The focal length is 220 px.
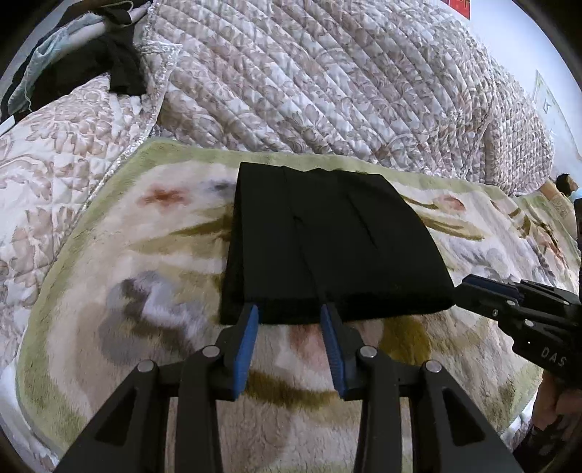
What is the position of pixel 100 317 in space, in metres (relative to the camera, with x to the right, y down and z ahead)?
(-0.148, 0.054, 0.125)

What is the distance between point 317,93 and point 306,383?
0.448 metres

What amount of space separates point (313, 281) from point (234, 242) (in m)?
0.081

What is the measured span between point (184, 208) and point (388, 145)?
41.4cm

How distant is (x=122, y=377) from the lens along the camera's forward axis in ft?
0.333

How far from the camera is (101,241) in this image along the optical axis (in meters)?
0.170

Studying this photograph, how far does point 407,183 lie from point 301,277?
1.115 feet

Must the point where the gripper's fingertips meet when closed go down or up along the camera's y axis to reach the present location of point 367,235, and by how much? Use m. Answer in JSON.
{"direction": "up", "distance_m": 0.048}

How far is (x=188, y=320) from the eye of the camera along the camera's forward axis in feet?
0.486

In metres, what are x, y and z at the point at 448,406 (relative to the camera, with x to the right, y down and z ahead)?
(0.054, 0.052, 0.046)

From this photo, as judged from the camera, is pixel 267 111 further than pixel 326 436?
Yes

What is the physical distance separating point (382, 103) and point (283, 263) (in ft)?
1.374

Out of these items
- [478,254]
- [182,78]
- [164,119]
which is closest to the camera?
[478,254]

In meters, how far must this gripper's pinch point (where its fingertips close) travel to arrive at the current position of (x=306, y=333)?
0.043

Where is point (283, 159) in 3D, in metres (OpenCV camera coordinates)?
(-0.008, -0.158, 0.367)

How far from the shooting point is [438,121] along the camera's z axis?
346mm

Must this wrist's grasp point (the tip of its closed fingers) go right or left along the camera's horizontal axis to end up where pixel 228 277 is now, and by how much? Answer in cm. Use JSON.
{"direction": "left", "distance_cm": 4.7}

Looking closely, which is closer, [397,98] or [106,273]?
[106,273]

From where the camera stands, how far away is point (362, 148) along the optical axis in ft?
1.353

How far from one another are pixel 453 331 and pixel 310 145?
39.0cm

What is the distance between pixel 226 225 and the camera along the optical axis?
0.755 feet

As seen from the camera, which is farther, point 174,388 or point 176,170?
point 176,170

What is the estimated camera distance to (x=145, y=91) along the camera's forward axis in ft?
0.922

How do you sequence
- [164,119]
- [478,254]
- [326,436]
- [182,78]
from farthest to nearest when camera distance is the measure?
[164,119], [182,78], [478,254], [326,436]

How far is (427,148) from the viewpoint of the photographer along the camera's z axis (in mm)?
417

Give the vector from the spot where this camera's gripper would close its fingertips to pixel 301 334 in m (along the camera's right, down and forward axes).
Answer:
(0.011, 0.029, 0.028)

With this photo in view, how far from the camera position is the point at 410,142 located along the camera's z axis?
39.5 cm
